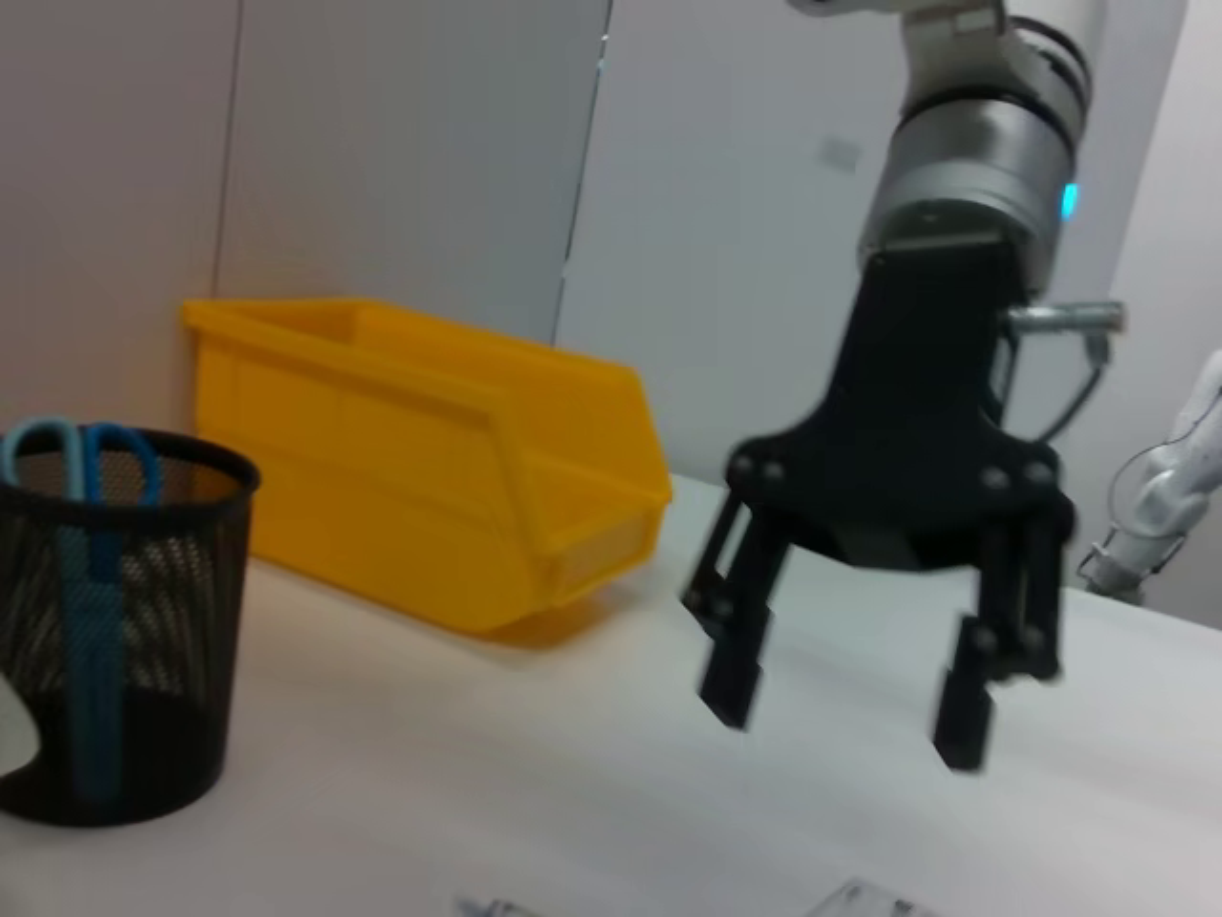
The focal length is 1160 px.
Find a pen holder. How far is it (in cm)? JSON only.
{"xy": [115, 650], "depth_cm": 34.1}
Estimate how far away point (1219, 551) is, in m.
2.263
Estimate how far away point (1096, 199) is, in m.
0.798
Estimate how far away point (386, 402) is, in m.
0.519
